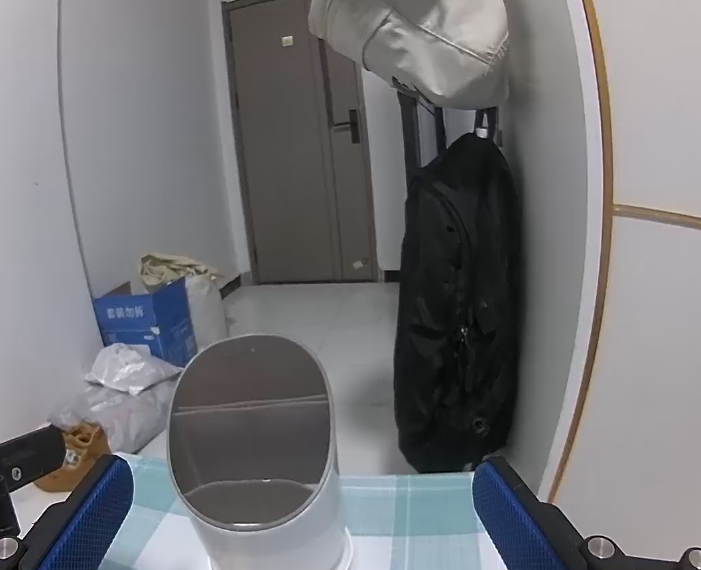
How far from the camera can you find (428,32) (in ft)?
1.215

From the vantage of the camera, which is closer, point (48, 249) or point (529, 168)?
point (529, 168)

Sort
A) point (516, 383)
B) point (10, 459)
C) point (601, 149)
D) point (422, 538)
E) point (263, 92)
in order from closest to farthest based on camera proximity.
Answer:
1. point (10, 459)
2. point (601, 149)
3. point (422, 538)
4. point (516, 383)
5. point (263, 92)

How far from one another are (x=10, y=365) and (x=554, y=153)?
135.3 centimetres

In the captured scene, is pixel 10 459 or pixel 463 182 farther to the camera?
pixel 463 182

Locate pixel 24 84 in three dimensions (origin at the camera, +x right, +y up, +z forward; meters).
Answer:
(-1.021, 0.715, 0.903)

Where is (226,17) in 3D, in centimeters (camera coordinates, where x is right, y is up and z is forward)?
(-74.8, 181.5, 221.6)

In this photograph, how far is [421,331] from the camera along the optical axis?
481mm

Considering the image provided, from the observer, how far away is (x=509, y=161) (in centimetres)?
51.1

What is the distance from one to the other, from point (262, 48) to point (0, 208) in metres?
1.976

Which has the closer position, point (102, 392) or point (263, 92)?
point (102, 392)

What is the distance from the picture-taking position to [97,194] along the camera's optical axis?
1335 millimetres

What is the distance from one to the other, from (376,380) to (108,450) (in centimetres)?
90.8

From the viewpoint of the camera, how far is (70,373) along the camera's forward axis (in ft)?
3.747

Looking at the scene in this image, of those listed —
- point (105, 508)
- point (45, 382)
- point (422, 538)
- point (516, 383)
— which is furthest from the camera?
point (45, 382)

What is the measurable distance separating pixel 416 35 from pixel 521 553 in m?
0.445

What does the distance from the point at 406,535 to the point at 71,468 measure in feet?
3.139

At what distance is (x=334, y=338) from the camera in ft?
5.829

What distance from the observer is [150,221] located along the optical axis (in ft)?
5.594

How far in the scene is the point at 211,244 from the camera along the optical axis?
2.330 m

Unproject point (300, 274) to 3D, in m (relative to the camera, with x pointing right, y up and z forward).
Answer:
(-0.333, 0.072, 2.713)

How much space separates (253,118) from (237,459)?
2.545 metres

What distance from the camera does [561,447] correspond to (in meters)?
0.333
